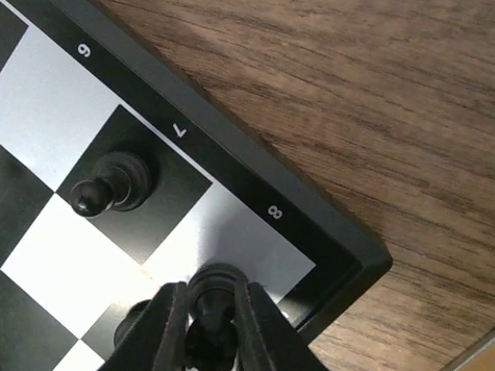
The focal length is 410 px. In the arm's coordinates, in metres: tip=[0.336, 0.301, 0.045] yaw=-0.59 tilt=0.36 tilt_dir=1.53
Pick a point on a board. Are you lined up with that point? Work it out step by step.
Board: at (8, 80)
Going straight down, the gripper lands at: (219, 285)
Offset right in the picture ≈ -0.058 m
Offset up in the picture ≈ 0.053 m
Picture right, in the arm's axes = (cos(yaw), sin(yaw)) = (cos(-0.59), sin(-0.59)) = (0.831, -0.556)
Picture up, in the arm's axes = (-sin(yaw), cos(yaw)) = (0.556, 0.831)
Move = offset right × picture right + offset up × picture up = -0.058 × (0.831, -0.556) + 0.053 × (0.556, 0.831) = (-0.019, 0.076) m
Target = tip + move = (0.336, 0.301) + (-0.019, 0.076) = (0.317, 0.377) m
Length of the move = √((-0.019)² + 0.076²) = 0.078 m
Lined up (within 0.02 m)? 0.078 ≥ 0.02, so no
